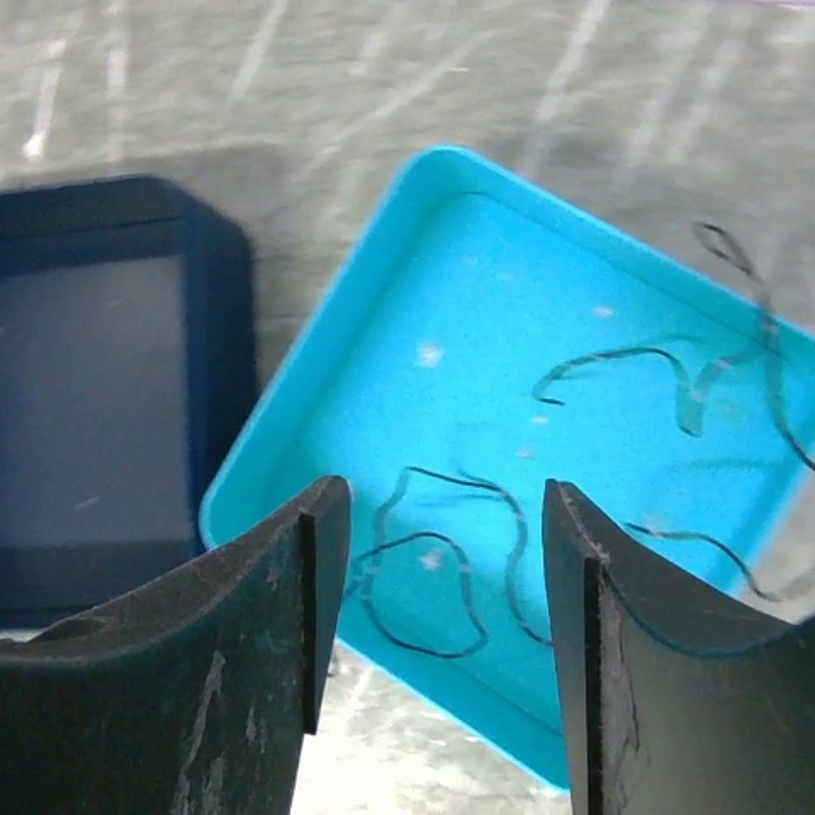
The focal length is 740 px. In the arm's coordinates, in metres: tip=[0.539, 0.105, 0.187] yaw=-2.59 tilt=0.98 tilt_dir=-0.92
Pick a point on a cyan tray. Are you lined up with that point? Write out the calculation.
Cyan tray: at (471, 289)
Going straight down, the gripper lands at: (521, 485)
Offset right in the picture ≈ -0.022 m
Offset up in the picture ≈ 0.086 m
Picture right, in the arm's axes = (cos(yaw), sin(yaw)) = (cos(-2.59), sin(-2.59)) = (-0.852, -0.524)
Picture up, in the arm's axes = (-sin(yaw), cos(yaw)) = (0.524, -0.852)
Move = offset right · picture right + offset up · picture up = -0.022 · (-0.852, -0.524) + 0.086 · (0.524, -0.852) = (0.064, -0.062) m
New position = tip + move = (0.539, 0.105) + (0.064, -0.062) = (0.603, 0.043) m
Distance to move = √(0.064² + (-0.062)²) = 0.089 m
Lined up (within 0.02 m)? 0.089 ≥ 0.02, so no
